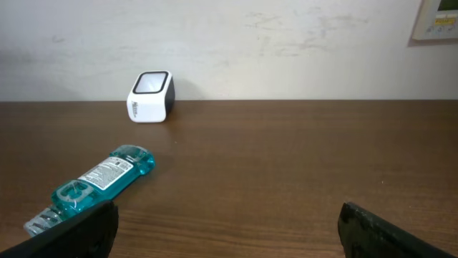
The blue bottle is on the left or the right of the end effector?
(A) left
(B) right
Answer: A
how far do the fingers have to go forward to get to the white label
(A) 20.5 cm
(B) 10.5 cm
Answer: A
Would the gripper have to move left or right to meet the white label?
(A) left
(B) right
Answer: A
